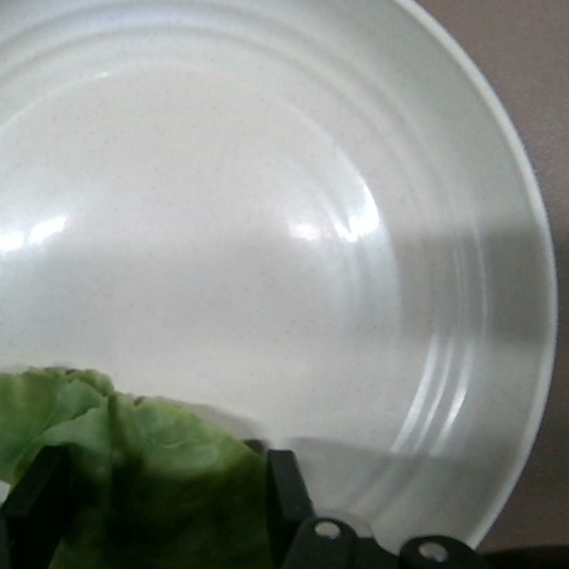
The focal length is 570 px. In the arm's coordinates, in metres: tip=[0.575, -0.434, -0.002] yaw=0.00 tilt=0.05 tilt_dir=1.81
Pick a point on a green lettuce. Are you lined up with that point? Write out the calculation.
Green lettuce: at (125, 464)
Spot straight below the gripper: (167, 493)
Offset right in the image ~ -0.009 m
Offset up in the image ~ 0.014 m
Image right, in the arm's axes = (cos(yaw), sin(yaw)) = (cos(0.00), sin(0.00)) = (1.000, 0.000)
Image up, in the arm's axes = (-sin(yaw), cos(yaw)) = (0.000, 1.000)
Move = offset right * image right + offset up * image up = -0.009 * (1.000, 0.000) + 0.014 * (0.000, 1.000) = (-0.009, 0.014) m
Goal = tip + move = (0.575, -0.434) + (-0.009, 0.014) = (0.566, -0.420) m
Length of the move = sqrt((-0.009)**2 + 0.014**2) = 0.017 m
Lined up (within 0.02 m)? 0.017 < 0.02, so yes
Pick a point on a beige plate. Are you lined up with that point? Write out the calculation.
Beige plate: at (170, 188)
Spot straight below the gripper: (167, 493)
Offset right in the image ~ 0.003 m
Offset up in the image ~ 0.088 m
Image right, in the arm's axes = (cos(yaw), sin(yaw)) = (cos(0.00), sin(0.00)) = (1.000, 0.000)
Image up, in the arm's axes = (-sin(yaw), cos(yaw)) = (0.000, 1.000)
Move = offset right * image right + offset up * image up = 0.003 * (1.000, 0.000) + 0.088 * (0.000, 1.000) = (0.003, 0.088) m
Goal = tip + move = (0.575, -0.434) + (0.003, 0.088) = (0.578, -0.346) m
Length of the move = sqrt(0.003**2 + 0.088**2) = 0.088 m
Lined up (within 0.02 m)? 0.088 >= 0.02, so no
